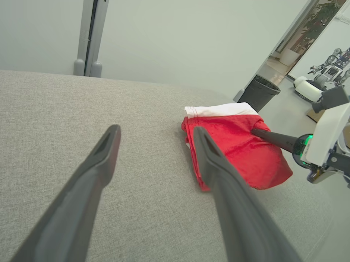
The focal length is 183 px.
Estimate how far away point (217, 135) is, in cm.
31.8
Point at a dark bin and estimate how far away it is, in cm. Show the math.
Position in the image: (258, 93)
Edges: (247, 86), (267, 102)
Span in the image = √((267 - 247)² + (102 - 86)²) = 26 px
Real span ≈ 18.5 cm
Depth = focal length · real span / span in the image = 183 · 18.5 / 26 = 130.2 cm
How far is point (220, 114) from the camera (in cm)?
32.2
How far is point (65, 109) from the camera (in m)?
0.298
